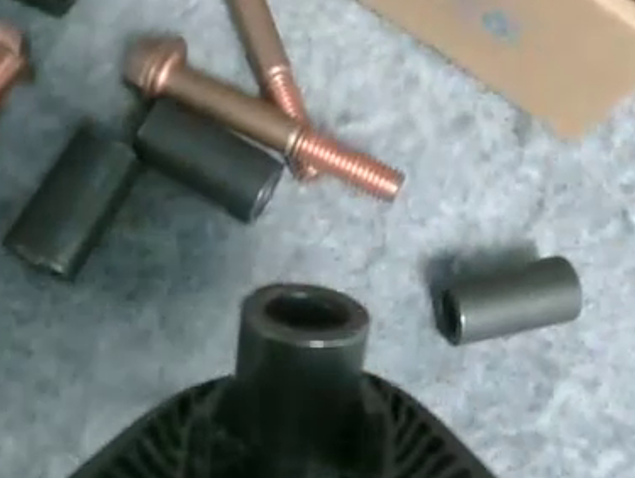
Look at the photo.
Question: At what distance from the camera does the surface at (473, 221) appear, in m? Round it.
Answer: Estimated at 0.21 m.

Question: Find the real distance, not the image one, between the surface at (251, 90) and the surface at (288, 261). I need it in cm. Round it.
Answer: approx 5 cm

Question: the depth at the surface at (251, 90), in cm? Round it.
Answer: I'd estimate 21 cm.

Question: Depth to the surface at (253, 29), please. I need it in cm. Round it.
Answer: Depth: 20 cm.

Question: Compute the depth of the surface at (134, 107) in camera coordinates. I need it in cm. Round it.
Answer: That's 20 cm.

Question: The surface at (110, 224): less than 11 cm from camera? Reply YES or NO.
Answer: NO.

